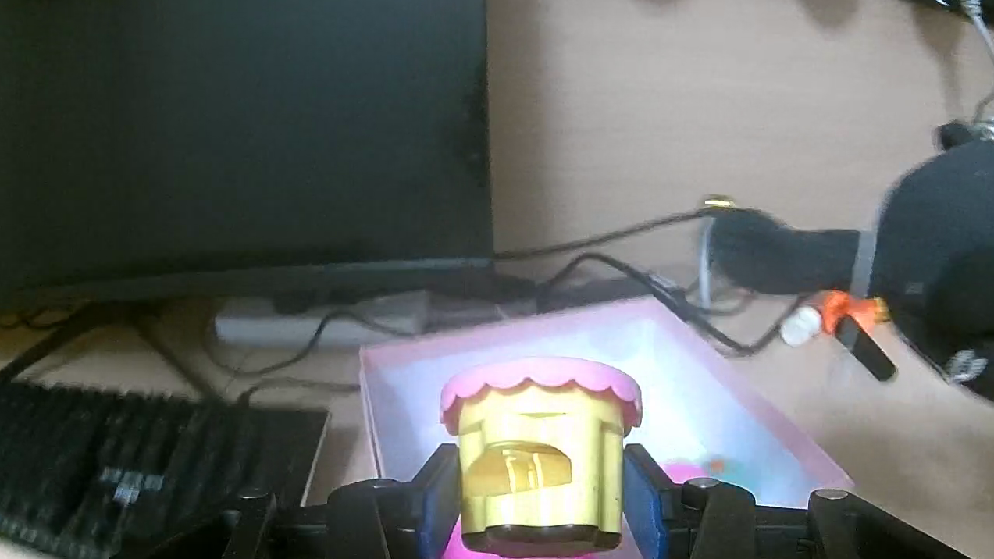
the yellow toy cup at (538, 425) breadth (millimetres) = 37
